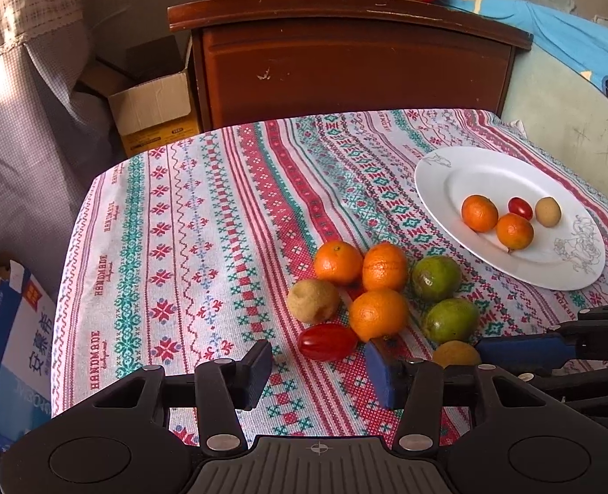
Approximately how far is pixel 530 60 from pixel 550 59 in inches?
1.52

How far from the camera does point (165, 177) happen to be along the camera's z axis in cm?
30.1

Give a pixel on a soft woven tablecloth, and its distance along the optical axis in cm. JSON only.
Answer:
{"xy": [197, 237], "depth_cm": 24.3}

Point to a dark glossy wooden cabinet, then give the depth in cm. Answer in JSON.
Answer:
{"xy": [355, 69], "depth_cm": 34.7}

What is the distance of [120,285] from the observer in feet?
0.673

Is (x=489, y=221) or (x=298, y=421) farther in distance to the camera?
(x=489, y=221)

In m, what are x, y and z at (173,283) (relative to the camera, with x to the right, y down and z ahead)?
(-0.087, 0.023, 0.206)

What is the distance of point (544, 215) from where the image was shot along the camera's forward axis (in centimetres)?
23.7

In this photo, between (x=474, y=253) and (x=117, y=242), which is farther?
(x=117, y=242)

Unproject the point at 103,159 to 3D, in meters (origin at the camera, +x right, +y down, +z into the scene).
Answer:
(-0.314, -0.141, 0.432)

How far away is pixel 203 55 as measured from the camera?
0.989 ft

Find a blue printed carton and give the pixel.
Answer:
(12, 342)

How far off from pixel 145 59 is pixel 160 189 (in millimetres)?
516

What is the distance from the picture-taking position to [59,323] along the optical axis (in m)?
0.183

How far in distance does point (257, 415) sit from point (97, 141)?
0.456 m

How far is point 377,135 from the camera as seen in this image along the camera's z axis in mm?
352

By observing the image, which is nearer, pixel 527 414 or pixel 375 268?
pixel 527 414

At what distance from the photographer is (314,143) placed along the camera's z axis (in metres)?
0.338

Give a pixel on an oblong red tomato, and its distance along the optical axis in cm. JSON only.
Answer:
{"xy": [327, 341], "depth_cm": 16.3}

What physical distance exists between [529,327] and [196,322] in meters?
0.214

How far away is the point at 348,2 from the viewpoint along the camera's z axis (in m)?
0.274
